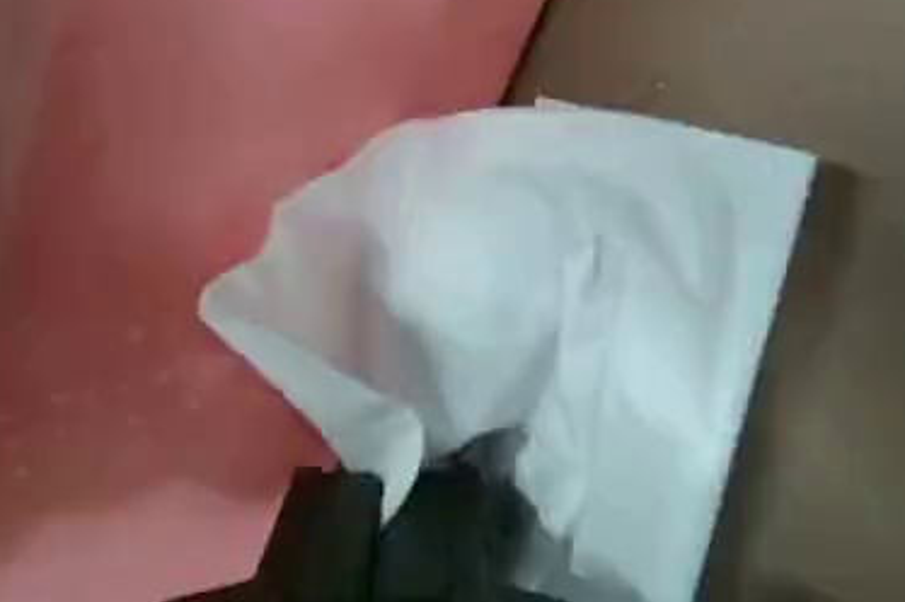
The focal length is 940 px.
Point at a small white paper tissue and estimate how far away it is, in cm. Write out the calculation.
Position in the image: (560, 276)
Edge pixels: (237, 266), (743, 408)
Span in pixels = √((743 - 237)² + (408 - 266)²) = 526 px
Real span ≈ 7.6 cm
Distance = focal length · real span / span in pixels = 940 · 7.6 / 526 = 13.6 cm
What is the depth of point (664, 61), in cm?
14.6
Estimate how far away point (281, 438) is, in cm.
17.2
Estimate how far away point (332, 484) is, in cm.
13.8
